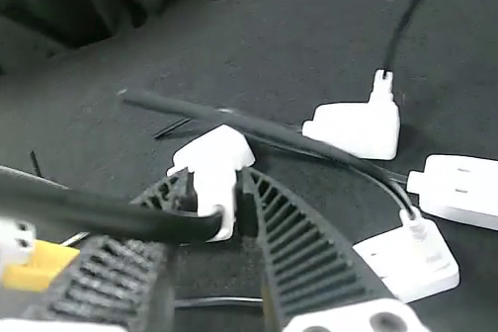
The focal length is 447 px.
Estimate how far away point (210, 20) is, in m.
0.41
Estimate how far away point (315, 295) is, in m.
0.09
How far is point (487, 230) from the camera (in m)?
0.22
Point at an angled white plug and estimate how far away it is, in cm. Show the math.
Position in the image: (359, 126)
Edge pixels: (314, 114), (398, 114)
Apparent size = 398 - 314 = 84 px
Physical size ~ 5.0 cm
Depth = focal length * physical size / apparent size = 447 * 5.0 / 84 = 26.6 cm
